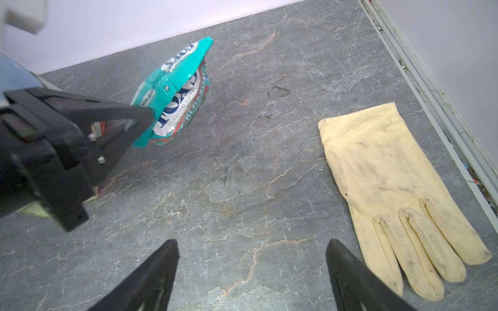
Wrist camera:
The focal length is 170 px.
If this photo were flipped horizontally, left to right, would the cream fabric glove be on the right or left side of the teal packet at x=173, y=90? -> left
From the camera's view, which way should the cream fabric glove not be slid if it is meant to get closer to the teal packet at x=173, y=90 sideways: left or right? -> right
